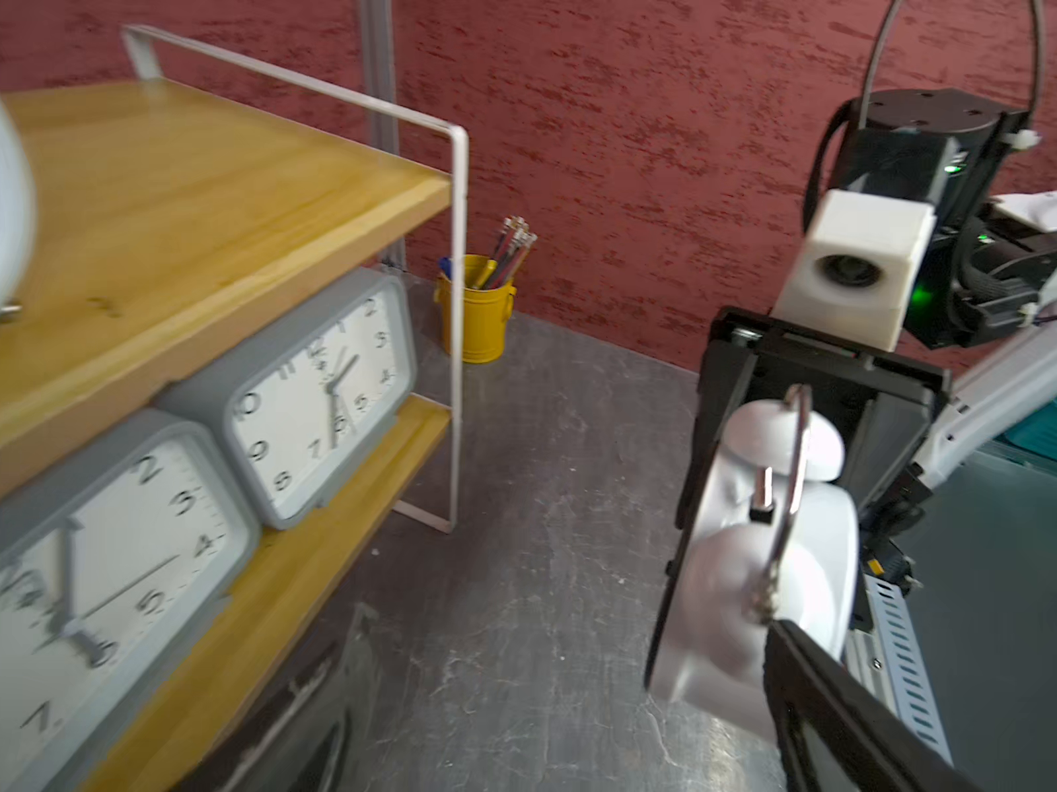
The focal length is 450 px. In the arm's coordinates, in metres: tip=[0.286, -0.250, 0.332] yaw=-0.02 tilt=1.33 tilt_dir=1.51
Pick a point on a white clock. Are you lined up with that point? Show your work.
White clock: pixel (80, 581)
Going straight down, the gripper lands: below the picture
Error right in the picture ≈ -0.176 m
Error up in the picture ≈ 0.046 m
Picture right, in the arm's axes = (cos(yaw), sin(yaw)) = (cos(-0.02), sin(-0.02)) = (1.000, -0.020)
Picture up, in the arm's axes = (-sin(yaw), cos(yaw)) = (0.020, 1.000)
Move = error right · picture right + error up · picture up = -0.176 · (1.000, -0.020) + 0.046 · (0.020, 1.000) = (-0.175, 0.050) m
New position = tip + move = (0.286, -0.250) + (-0.175, 0.050) = (0.111, -0.200) m
Distance to move = √((-0.175)² + 0.050²) = 0.182 m
Lined up (within 0.02 m)? 0.182 ≥ 0.02, so no
